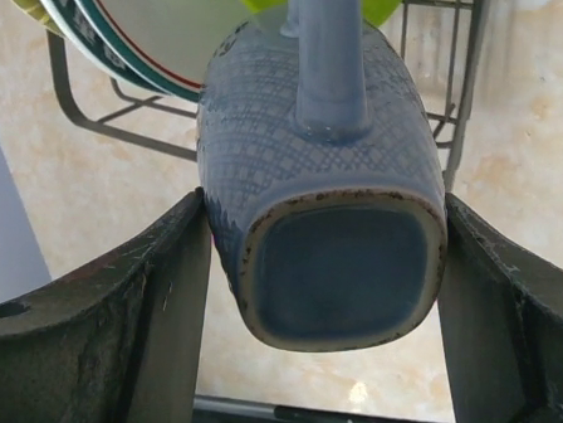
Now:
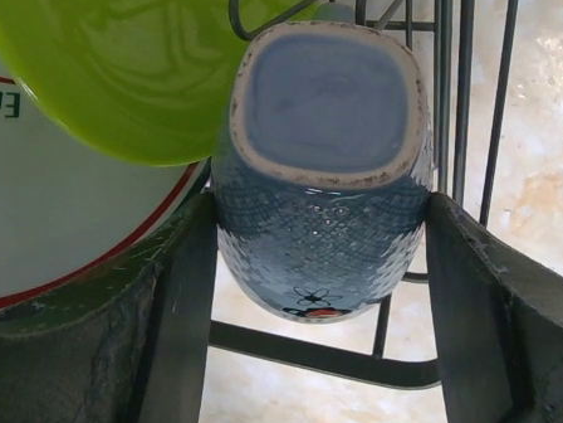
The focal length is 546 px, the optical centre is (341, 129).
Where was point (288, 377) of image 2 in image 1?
hidden
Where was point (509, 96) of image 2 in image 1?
[478, 86]
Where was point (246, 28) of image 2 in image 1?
out of view
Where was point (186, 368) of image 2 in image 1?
on the gripper
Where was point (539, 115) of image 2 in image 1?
[497, 106]
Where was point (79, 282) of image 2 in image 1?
on the gripper
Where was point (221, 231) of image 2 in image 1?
on the gripper
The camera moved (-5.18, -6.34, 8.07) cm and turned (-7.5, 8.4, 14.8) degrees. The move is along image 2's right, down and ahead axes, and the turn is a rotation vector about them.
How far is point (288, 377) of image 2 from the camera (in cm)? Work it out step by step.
In image 1: hidden, so can't triangulate
Depth by eye: about 37.2 cm
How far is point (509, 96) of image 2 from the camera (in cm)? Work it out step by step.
In image 1: (478, 86)
Lens distortion: small
With the camera's turn undone = (478, 86) rotated by (7.5, -8.4, -14.8) degrees = (374, -8)
Disparity in x = 374 - 509 = -135 px
Pixels from centre = 374 - 341 = 33 px
Depth = (focal length * move right - pixels from centre * move ahead) / disparity = (546 * (-5.18) - 33 * 8.07) / (-135) = (-2828.28 - 266.31) / (-135) = -3094.59 / (-135) = 22.9 cm
